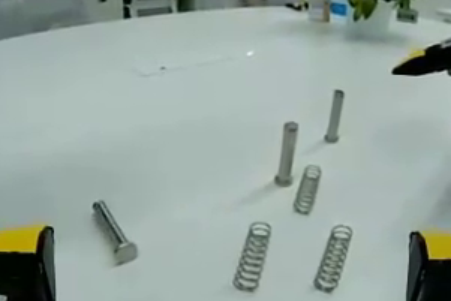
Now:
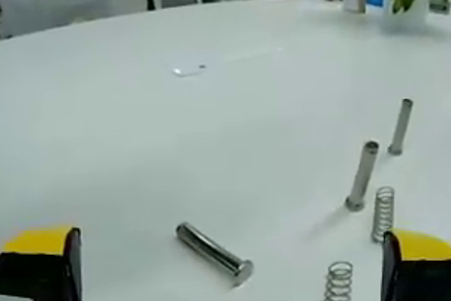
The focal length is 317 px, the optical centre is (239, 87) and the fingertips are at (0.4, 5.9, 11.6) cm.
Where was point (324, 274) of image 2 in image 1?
[245, 234]
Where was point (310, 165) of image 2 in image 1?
[248, 149]
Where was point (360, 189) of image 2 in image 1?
[286, 167]
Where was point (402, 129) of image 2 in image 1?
[336, 118]
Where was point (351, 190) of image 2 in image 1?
[279, 169]
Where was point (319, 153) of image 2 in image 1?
[258, 140]
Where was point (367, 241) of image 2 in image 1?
[291, 211]
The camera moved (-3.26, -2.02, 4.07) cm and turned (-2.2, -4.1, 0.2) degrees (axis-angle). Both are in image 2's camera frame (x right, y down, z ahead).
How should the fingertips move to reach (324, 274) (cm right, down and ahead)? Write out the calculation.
Match in image 1: (245, 234)
Lens distortion: too large to triangulate
Estimated depth ~ 17.3 cm
Right of the camera ~ 5.5 cm
Down from the camera ~ 12.1 cm
From the fingertips = (right, down, depth) - fingertips = (5.5, 12.1, 17.3) - (0.4, 5.9, 11.6) = (5.1, 6.2, 5.7) cm
Would closing now pinch that exact spot? no
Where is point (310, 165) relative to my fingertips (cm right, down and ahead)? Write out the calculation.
Match in image 1: (248, 149)
Lens distortion: too large to triangulate
Estimated depth ~ 28.2 cm
Right of the camera ~ 6.6 cm
Down from the camera ~ 7.2 cm
From the fingertips = (right, down, depth) - fingertips = (6.6, 7.2, 28.2) - (0.4, 5.9, 11.6) = (6.2, 1.3, 16.6) cm
Would closing now pinch that exact spot? no
